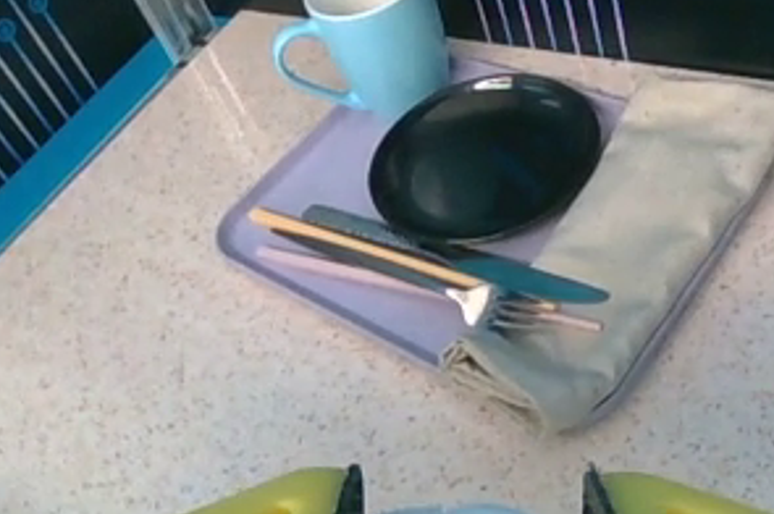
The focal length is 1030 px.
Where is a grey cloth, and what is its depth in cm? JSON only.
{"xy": [680, 190], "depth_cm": 57.5}
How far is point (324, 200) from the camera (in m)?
0.684
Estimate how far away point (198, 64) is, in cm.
86.5
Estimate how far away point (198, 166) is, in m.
0.759
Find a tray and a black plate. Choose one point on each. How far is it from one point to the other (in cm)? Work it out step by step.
Tray: pixel (324, 177), depth ≈ 70.2 cm
Black plate: pixel (489, 156), depth ≈ 65.8 cm
Offset in the image plane ≈ 11.2 cm
Depth offset = 70.2 − 65.8 = 4.4 cm
Total distance = √(offset in the image plane² + depth offset²) = √(11.2² + 4.4²) = 12.0 cm
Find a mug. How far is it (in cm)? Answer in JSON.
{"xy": [358, 22], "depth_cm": 65.2}
